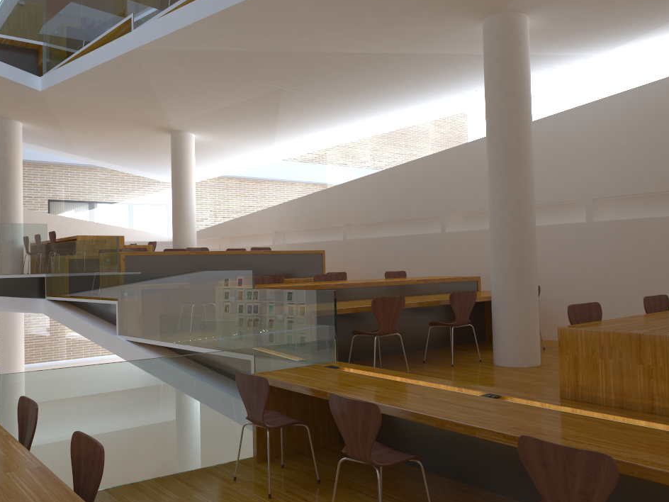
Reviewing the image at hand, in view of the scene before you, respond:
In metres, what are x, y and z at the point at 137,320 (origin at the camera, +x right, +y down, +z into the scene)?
(-2.31, 0.81, 7.37)

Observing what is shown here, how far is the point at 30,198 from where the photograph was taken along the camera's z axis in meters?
13.9

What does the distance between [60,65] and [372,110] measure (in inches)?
182

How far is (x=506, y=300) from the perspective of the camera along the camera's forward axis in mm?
5749

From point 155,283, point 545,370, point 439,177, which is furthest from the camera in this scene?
point 439,177

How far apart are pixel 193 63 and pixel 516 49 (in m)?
3.94

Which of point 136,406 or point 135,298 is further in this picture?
point 135,298

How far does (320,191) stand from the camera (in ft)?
36.4

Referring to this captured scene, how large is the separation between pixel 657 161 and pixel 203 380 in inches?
202

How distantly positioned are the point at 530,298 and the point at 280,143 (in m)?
7.06

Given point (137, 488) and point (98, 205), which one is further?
point (98, 205)

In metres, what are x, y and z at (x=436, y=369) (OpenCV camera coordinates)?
(0.93, 1.07, 5.69)

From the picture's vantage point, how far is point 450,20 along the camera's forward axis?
19.8 ft

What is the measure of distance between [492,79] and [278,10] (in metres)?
2.11

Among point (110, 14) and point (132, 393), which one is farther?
point (110, 14)

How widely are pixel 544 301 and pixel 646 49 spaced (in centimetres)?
302

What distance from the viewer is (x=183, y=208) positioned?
37.2ft

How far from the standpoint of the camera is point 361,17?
19.7 feet

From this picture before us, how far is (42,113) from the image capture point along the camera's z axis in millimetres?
11049

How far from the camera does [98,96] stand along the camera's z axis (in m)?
9.60

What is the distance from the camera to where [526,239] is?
5.73 m

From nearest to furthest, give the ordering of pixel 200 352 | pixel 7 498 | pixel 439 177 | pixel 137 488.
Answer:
1. pixel 7 498
2. pixel 137 488
3. pixel 200 352
4. pixel 439 177

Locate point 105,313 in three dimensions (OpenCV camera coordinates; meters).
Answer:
(-3.13, 0.86, 8.60)
